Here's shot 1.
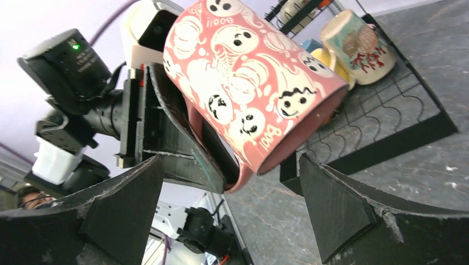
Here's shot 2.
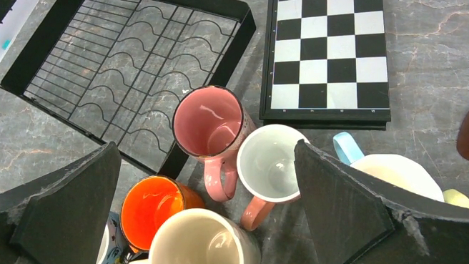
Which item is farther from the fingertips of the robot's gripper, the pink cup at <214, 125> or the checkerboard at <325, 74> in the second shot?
the checkerboard

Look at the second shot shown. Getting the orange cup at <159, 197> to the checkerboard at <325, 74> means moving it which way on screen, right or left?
right

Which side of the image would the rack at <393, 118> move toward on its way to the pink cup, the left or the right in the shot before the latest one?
left

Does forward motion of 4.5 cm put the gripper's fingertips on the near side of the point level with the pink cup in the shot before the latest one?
no

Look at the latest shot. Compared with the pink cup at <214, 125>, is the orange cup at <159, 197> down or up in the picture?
down

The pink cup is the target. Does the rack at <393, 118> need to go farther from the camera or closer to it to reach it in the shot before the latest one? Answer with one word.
closer

